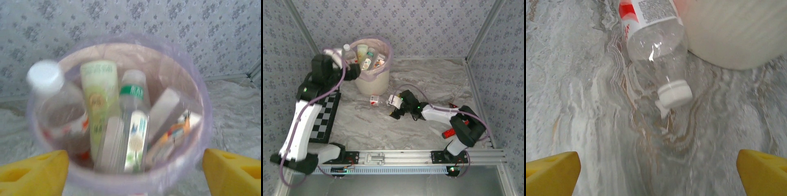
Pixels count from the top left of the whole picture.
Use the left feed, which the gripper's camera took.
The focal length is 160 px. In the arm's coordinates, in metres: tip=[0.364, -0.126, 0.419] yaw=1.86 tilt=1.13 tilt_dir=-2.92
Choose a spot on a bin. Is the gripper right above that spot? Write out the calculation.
Bin: at (199, 122)
Spot straight below the gripper: (122, 190)
Error right in the image ~ 0.109 m
Error up in the image ~ 0.089 m
Image right, in the arm's axes = (cos(yaw), sin(yaw)) = (cos(1.86), sin(1.86)) = (-0.285, 0.958)
Image up, in the arm's axes = (-sin(yaw), cos(yaw)) = (-0.958, -0.285)
Move = error right * image right + error up * image up = 0.109 * (-0.285, 0.958) + 0.089 * (-0.958, -0.285) = (-0.116, 0.079) m
Goal = tip + move = (0.364, -0.126) + (-0.116, 0.079) = (0.248, -0.047) m
Length of the move = sqrt((-0.116)**2 + 0.079**2) = 0.140 m
Lined up (within 0.02 m)? 0.140 >= 0.02, so no
